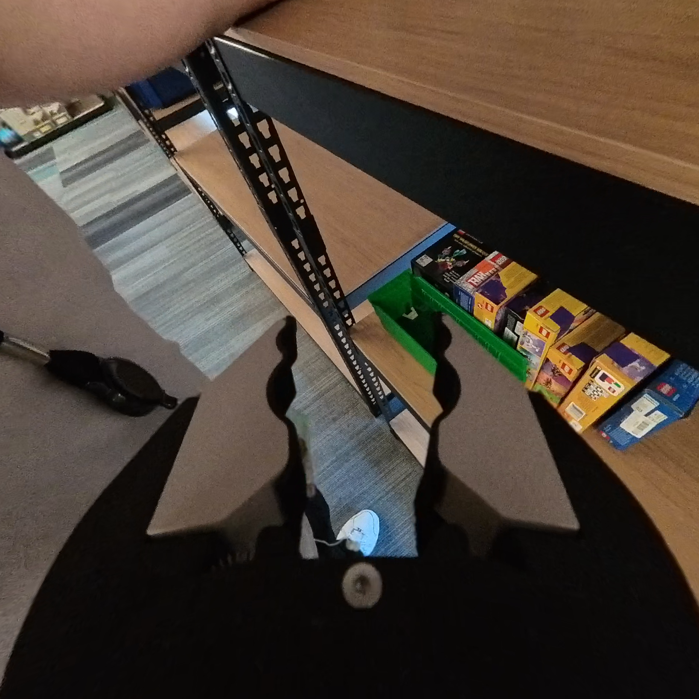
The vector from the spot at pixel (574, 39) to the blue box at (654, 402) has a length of 40.4 centimeters.
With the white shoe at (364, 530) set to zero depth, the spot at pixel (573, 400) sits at -61.6 centimeters.
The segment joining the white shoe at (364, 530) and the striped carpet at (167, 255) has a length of 210.7 centimeters.
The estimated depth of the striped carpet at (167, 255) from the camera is 231.7 centimeters.
